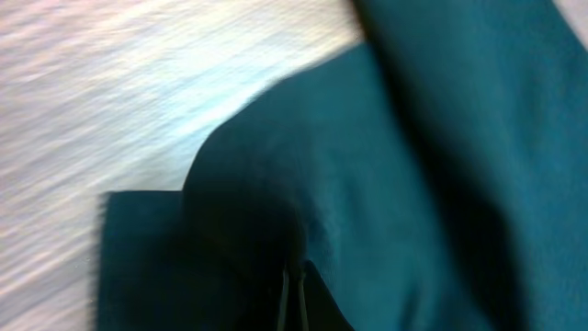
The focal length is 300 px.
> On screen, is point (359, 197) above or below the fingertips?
Above.
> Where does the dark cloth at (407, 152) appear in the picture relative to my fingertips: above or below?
Above.
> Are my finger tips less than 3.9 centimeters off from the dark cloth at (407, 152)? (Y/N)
N.
